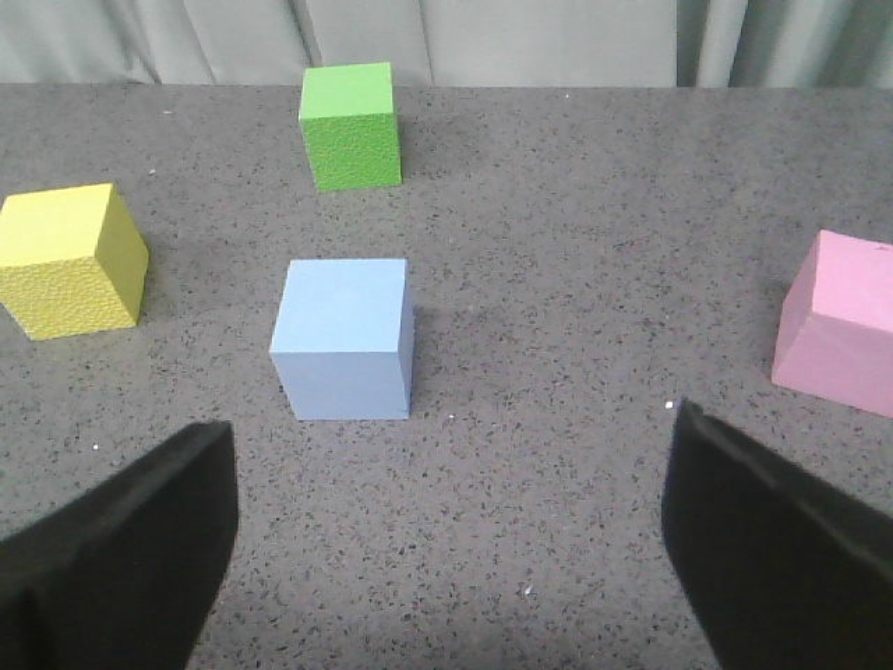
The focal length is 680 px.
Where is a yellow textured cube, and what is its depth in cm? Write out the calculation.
Position in the image: (73, 247)
Opposite edges: (63, 188), (81, 332)
Size in the image = √((81 − 63)² + (332 − 188)²) = 145 px
Actual size ≈ 8.4 cm
Depth = focal length × actual size / size in the image = 680 × 8.4 / 145 = 39.4 cm
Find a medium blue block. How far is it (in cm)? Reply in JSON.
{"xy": [342, 334], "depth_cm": 32.0}
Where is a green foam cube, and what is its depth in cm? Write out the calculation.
Position in the image: (349, 115)
Opposite edges: (343, 66), (353, 187)
Size in the image = √((353 − 343)² + (187 − 66)²) = 121 px
Actual size ≈ 8.2 cm
Depth = focal length × actual size / size in the image = 680 × 8.2 / 121 = 46.1 cm
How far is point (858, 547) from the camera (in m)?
0.069
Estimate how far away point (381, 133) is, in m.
0.451
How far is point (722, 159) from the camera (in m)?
0.487
